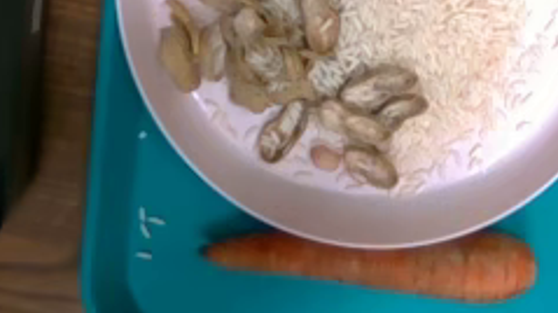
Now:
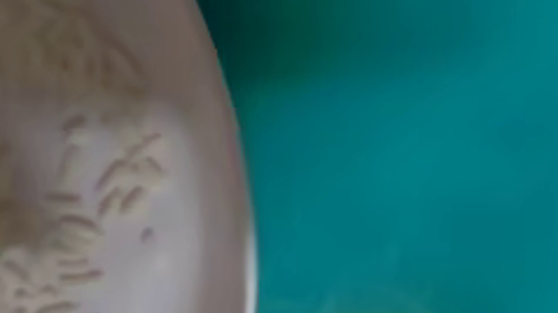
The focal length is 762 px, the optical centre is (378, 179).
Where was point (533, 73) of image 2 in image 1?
out of view
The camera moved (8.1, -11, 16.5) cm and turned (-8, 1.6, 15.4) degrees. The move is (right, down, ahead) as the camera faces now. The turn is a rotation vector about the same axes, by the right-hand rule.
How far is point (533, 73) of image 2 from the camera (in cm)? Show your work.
In image 1: out of view, so can't triangulate
Depth ~ 12.3 cm
